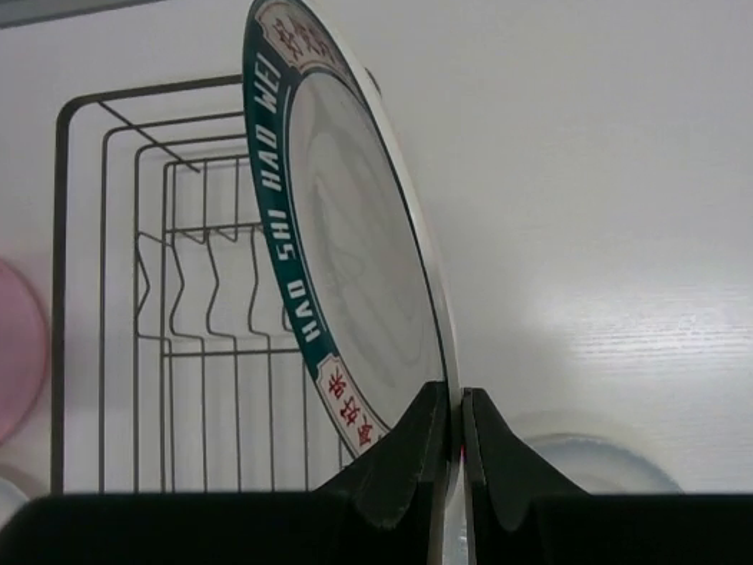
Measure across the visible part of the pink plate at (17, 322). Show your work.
True size ≈ 14.1 cm
Edge pixels: (19, 275), (19, 424)
Apparent size = 424 − 275 = 149 px
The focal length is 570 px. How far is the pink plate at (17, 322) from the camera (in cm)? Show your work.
Distance from the camera = focal length × true size ÷ apparent size = 570 × 14.1 ÷ 149 = 53.9 cm
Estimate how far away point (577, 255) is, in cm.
45.6
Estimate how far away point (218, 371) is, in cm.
49.6
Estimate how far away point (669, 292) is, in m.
0.444
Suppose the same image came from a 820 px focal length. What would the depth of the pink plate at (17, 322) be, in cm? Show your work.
Distance from the camera = focal length × true size ÷ apparent size = 820 × 14.1 ÷ 149 = 77.6 cm
